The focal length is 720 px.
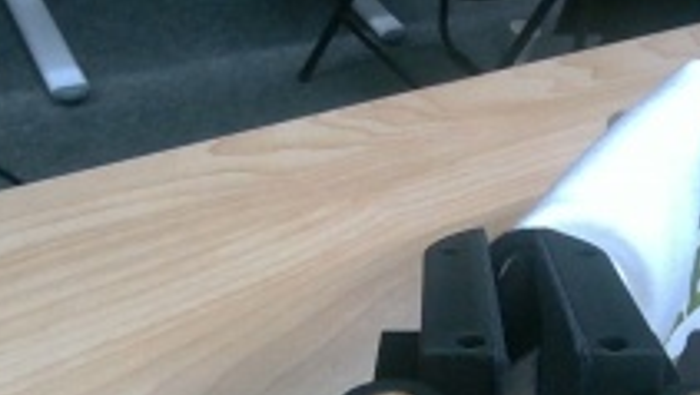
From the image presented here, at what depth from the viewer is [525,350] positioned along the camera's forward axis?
3.72 inches

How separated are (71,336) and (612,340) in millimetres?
234

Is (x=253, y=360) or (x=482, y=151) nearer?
(x=253, y=360)

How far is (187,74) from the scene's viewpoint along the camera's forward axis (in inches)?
62.44

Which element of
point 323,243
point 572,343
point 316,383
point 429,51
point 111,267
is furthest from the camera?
point 429,51

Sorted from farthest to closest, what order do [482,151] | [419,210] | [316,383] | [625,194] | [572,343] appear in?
[482,151], [419,210], [316,383], [625,194], [572,343]

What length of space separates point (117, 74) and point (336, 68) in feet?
1.530

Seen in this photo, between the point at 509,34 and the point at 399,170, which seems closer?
the point at 399,170

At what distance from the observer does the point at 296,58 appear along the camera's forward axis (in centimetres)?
169.0

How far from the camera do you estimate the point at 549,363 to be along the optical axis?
0.278ft

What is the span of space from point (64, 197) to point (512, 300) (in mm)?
258

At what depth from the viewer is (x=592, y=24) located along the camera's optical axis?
54.19 inches

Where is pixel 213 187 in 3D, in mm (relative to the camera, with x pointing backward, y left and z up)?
(-331, 59, 4)

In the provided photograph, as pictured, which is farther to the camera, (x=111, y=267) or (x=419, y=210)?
(x=419, y=210)

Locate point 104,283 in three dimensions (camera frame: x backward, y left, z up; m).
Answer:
(-0.285, 0.093, -0.033)

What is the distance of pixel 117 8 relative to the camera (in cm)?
173.0

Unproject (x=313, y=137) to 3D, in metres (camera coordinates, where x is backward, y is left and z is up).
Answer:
(-0.367, 0.017, 0.029)

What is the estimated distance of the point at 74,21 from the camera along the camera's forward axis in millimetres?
1668

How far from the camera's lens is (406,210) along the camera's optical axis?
33.7cm

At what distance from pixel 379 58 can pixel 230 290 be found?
1.501 metres

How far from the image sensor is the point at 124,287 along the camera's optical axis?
0.937ft

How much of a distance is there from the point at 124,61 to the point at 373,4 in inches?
24.35

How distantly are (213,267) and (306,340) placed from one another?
0.167 ft
